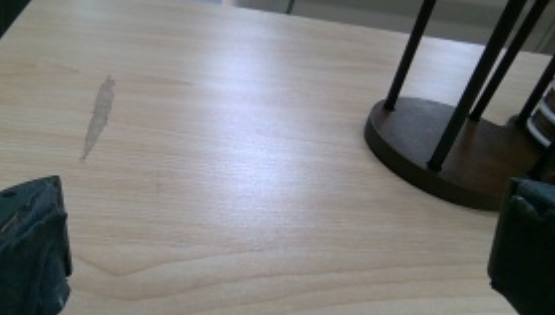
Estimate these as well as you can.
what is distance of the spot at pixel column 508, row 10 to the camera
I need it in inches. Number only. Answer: 7.8
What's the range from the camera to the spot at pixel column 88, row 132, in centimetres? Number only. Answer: 21.3
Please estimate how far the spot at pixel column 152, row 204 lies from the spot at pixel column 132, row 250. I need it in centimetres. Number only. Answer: 2.8
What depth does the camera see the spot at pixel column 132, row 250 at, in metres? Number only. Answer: 0.158
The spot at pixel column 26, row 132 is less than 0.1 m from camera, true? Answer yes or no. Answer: No.
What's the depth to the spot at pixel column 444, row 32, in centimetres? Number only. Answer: 173.3
